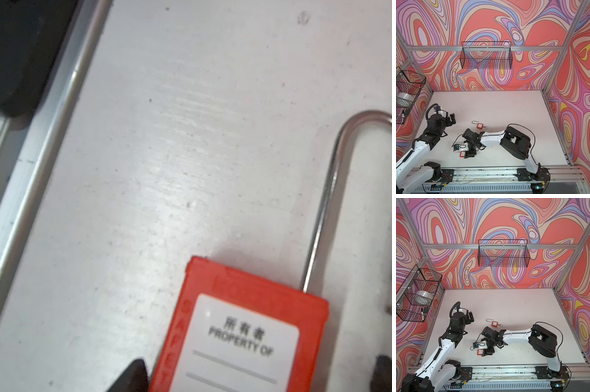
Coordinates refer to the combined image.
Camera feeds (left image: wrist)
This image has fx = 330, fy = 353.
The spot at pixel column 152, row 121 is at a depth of 12.2 cm.
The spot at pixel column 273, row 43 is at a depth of 11.7 cm.
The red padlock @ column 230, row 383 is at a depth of 8.2 cm.
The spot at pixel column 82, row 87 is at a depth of 13.0 cm.
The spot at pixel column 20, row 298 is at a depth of 12.1 cm.
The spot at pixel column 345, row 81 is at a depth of 10.8 cm.
